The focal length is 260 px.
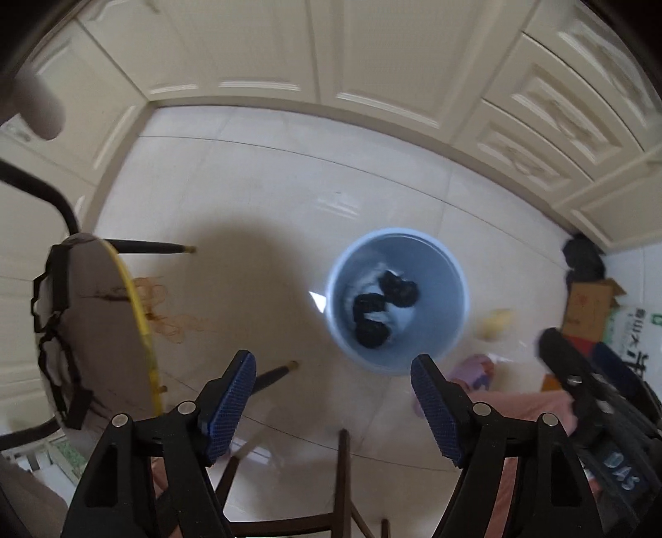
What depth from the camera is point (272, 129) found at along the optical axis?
61.5 cm

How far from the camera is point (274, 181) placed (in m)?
0.60

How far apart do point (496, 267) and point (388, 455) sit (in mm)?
569

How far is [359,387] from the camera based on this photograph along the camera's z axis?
1.848 ft

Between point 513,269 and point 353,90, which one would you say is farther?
point 513,269

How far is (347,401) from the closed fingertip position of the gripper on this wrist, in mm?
484

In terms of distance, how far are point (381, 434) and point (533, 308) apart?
0.56 meters

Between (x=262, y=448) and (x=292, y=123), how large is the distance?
0.88 meters

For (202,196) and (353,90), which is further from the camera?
(202,196)

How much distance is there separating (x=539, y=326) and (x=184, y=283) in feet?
3.30

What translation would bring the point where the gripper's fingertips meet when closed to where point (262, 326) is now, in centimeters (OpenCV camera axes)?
(-16.0, 4.4, 44.9)

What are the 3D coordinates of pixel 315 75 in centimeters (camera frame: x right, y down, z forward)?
(-3.9, -50.3, 44.3)

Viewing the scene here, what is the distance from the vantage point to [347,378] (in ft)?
1.86

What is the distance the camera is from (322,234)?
1.931ft

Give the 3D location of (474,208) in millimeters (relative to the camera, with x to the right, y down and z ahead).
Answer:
(389, -229, 601)

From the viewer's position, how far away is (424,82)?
37.2 centimetres

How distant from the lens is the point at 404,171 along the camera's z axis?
593 millimetres

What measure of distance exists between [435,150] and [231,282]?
2.081 feet

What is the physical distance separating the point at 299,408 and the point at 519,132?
2.662 ft

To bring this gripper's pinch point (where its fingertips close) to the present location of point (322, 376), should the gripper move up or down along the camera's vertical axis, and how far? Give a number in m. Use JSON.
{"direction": "down", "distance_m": 0.157}

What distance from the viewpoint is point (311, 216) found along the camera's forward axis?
59.2 cm

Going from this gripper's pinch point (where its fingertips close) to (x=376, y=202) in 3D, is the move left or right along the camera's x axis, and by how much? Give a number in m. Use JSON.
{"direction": "right", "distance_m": 0.107}

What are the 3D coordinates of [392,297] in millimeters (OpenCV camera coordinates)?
(131, 11, 553)

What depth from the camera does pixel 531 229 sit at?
0.59 meters
